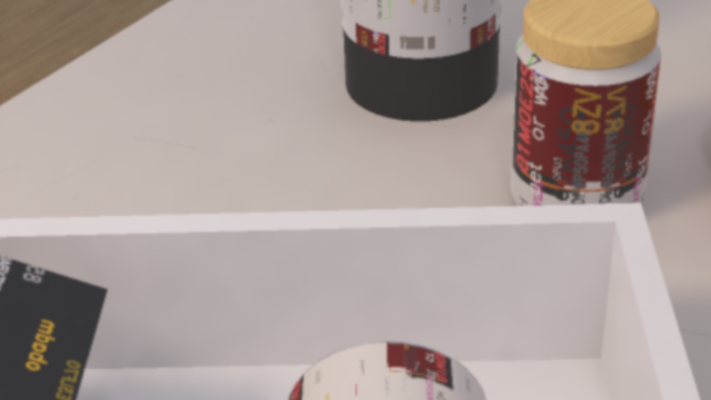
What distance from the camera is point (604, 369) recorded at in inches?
21.09

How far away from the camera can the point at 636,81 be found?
572 mm

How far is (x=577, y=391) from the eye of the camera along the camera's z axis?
52.7cm

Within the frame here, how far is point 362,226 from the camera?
0.504m

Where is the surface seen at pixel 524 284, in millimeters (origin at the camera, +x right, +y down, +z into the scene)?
(68, 34, 519)

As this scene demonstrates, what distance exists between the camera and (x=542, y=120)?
23.16 inches

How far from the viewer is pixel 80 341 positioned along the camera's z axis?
43.3 centimetres

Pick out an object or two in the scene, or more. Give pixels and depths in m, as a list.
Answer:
- jar (584, 96): 0.571 m

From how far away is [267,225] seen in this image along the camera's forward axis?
1.663ft

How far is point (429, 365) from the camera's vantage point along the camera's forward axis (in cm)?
44.0

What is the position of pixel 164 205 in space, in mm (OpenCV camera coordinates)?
(-97, 3, 650)

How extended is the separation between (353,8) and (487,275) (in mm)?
224
